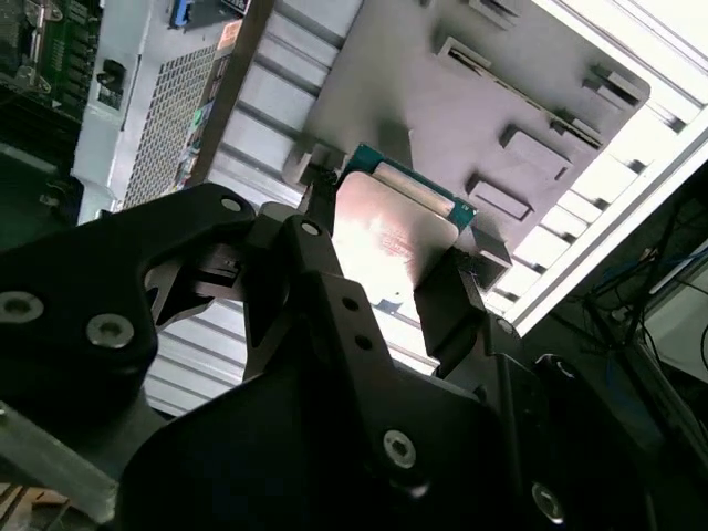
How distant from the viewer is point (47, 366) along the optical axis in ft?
0.186

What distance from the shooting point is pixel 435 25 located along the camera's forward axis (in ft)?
1.015

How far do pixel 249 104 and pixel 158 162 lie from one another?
10.9 cm

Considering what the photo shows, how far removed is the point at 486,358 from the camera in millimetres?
103

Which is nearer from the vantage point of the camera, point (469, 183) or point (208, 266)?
point (208, 266)

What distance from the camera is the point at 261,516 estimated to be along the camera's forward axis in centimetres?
5.4

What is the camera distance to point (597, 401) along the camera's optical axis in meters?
0.101

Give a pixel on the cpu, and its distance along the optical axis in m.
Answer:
(389,235), 0.149 m

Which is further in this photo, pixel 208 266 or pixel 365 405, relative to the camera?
pixel 208 266

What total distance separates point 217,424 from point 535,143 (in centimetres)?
34.1

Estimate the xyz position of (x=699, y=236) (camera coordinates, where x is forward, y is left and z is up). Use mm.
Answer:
(1279, -1025, 80)

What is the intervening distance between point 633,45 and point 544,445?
0.346 meters

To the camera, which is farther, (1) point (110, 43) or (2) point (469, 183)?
(2) point (469, 183)

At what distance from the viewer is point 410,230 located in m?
0.148

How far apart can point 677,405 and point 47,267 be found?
51.80 inches

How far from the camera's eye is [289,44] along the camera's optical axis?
327 millimetres

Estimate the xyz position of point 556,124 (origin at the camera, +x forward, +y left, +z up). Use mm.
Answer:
(333, -157, 106)

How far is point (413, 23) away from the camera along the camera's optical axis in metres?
0.310
